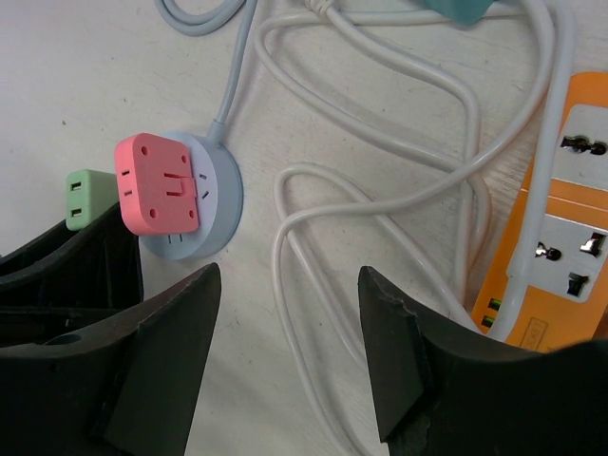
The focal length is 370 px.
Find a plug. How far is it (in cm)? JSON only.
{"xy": [91, 190], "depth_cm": 24.4}
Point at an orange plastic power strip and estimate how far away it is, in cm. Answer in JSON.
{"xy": [566, 294], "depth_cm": 16.6}
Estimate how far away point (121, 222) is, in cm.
25.1
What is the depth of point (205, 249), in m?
0.28
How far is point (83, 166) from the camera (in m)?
0.39
